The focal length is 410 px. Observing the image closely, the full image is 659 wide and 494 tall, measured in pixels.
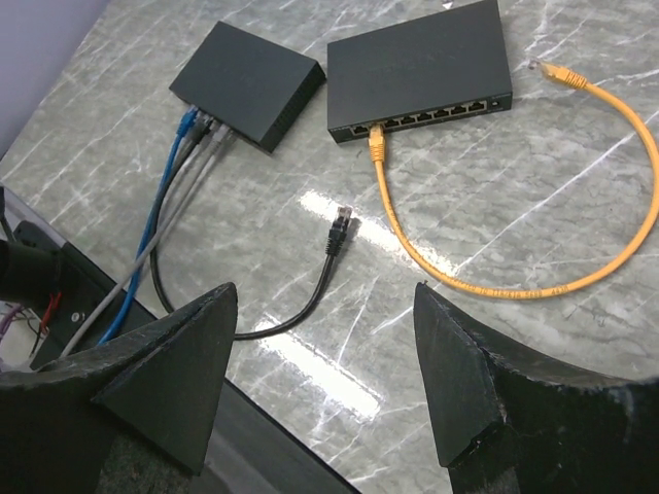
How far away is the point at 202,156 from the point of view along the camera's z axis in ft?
1.467

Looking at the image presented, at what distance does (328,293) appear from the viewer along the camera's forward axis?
1.152ft

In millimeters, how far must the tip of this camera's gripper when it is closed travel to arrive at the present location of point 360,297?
195

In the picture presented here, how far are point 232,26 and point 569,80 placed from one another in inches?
13.86

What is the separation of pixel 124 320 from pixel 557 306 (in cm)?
40.1

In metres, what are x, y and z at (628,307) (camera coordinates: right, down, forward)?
(0.200, 0.043, 0.275)

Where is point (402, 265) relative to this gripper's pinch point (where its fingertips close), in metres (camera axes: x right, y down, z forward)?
(0.059, -0.002, 0.187)

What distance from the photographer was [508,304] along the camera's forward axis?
11.85 inches

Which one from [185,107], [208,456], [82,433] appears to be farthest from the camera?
[185,107]

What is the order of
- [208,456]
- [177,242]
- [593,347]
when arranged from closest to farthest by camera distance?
[593,347], [208,456], [177,242]

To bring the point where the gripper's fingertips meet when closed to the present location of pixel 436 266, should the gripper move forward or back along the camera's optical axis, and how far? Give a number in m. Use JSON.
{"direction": "forward", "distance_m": 0.178}

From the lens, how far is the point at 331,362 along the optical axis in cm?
33.4

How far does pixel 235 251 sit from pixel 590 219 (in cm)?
30.5

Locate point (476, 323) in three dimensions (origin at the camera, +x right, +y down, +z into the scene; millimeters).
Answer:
(36, 20, 104)

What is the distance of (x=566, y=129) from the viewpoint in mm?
322

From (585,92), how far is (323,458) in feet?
1.183

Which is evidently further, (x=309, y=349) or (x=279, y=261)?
(x=279, y=261)

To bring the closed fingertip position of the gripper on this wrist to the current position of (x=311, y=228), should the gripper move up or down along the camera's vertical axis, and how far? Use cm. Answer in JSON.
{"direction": "up", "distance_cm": 3.3}

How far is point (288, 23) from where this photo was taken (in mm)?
461

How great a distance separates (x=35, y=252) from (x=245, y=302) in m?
0.250

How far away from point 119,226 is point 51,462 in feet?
1.490

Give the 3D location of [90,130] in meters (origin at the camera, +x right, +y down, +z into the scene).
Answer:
(-0.326, -0.152, 0.529)

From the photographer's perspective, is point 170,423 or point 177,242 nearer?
point 170,423

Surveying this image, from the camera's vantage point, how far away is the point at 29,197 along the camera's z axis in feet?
1.749

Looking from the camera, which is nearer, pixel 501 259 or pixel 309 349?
pixel 501 259

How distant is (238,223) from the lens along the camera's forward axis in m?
0.405

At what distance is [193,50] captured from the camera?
0.504 meters
